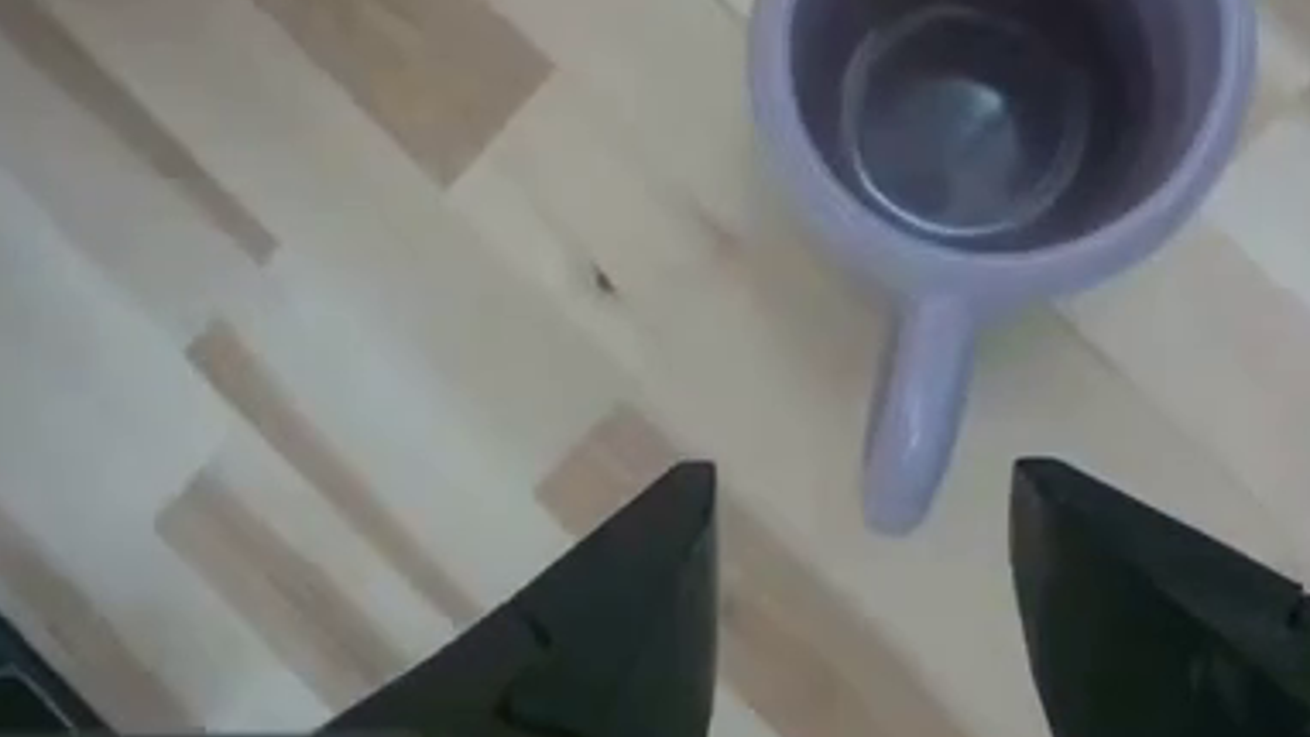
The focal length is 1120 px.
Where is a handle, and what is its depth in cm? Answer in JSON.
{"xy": [910, 409], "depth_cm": 19.6}
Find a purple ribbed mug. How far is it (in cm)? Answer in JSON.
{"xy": [1006, 56], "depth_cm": 28.3}
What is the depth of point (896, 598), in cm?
29.5
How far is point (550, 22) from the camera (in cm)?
30.1
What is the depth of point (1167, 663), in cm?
7.3
